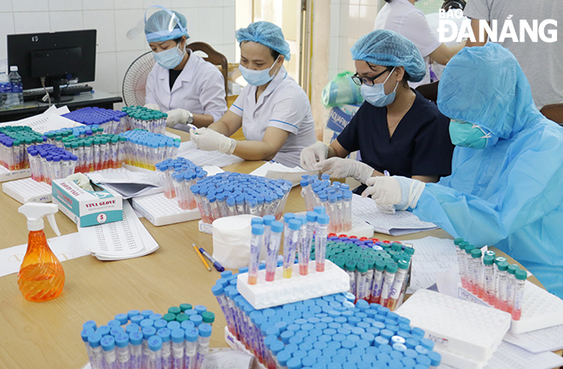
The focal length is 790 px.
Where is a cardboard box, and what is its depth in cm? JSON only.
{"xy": [87, 203], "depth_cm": 214.3}
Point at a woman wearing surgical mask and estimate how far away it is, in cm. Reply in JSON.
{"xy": [386, 119], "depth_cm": 269.8}
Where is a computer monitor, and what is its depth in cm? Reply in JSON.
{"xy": [53, 58], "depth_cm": 367.4}
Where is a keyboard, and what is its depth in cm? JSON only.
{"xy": [49, 90], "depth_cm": 401.0}
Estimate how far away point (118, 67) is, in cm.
445.3
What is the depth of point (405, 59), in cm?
256.3
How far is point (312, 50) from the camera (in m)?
5.236
